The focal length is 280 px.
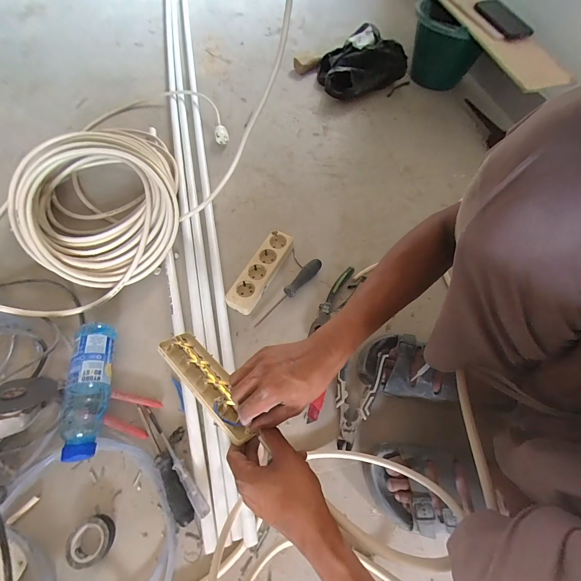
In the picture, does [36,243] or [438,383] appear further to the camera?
[36,243]

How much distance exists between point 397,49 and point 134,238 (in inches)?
36.87

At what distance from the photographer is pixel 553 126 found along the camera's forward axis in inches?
5.56

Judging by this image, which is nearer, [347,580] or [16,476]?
[347,580]

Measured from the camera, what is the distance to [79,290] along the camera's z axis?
0.564 meters

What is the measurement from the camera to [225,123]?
84.7 cm

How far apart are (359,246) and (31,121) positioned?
0.990 m

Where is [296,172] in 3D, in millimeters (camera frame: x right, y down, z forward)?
(17, -319, 753)

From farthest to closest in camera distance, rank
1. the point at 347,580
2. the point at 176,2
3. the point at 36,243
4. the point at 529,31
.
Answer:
the point at 176,2, the point at 529,31, the point at 36,243, the point at 347,580

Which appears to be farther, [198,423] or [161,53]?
[161,53]

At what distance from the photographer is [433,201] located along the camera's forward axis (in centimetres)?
75.1

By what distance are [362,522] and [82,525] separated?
0.415m

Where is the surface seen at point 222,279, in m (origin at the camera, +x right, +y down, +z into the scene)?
(-0.145, -0.023, 0.596)

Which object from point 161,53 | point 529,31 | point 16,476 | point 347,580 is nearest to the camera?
point 347,580

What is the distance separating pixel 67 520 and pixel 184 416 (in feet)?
0.676

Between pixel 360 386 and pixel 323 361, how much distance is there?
9.39 inches

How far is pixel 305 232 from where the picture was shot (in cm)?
67.1

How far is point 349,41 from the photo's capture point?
90.1 cm

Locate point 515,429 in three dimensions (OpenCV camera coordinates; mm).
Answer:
(237, 146, 293)

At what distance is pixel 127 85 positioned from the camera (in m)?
0.900

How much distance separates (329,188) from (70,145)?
1.848ft

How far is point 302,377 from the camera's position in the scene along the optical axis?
310 mm

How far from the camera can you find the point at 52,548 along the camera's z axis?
40.1 centimetres
